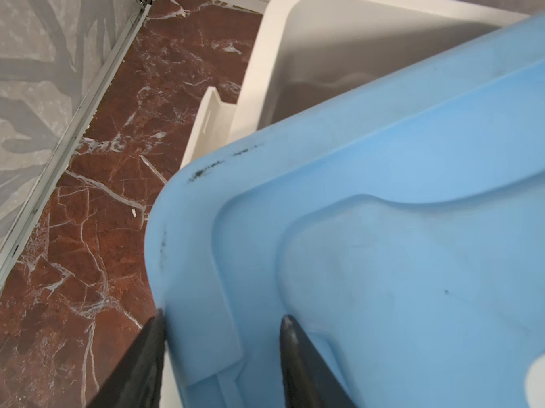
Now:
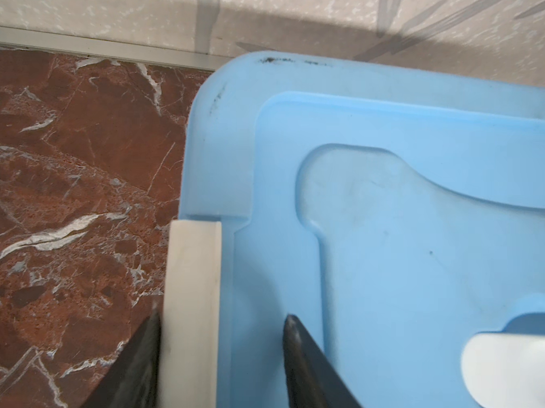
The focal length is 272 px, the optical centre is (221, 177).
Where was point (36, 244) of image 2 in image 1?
hidden
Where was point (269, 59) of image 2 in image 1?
moved
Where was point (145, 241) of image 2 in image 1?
hidden
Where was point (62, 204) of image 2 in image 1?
hidden
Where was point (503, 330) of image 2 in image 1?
moved
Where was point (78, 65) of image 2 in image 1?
hidden
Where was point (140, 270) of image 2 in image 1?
hidden
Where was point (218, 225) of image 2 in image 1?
moved
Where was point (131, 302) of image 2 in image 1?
hidden
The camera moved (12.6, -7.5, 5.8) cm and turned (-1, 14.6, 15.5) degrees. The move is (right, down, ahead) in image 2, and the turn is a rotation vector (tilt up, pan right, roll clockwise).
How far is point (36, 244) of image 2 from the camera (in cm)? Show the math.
In image 1: hidden, so can't triangulate
Estimated depth ≈ 25.2 cm
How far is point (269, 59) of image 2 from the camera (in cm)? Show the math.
In image 1: it moved, so can't triangulate
Estimated depth ≈ 12.1 cm
